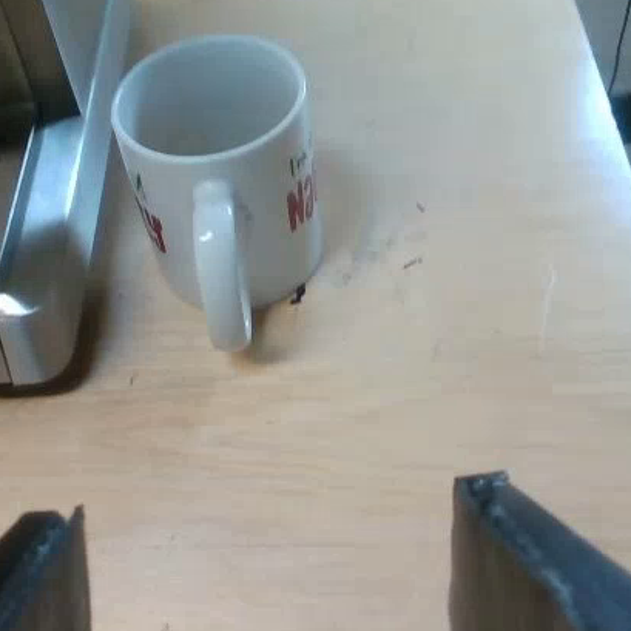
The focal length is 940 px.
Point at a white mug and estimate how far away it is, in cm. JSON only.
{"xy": [216, 178], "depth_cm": 36.7}
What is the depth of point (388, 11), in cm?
56.3
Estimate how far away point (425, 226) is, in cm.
45.3
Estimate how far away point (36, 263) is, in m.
0.397
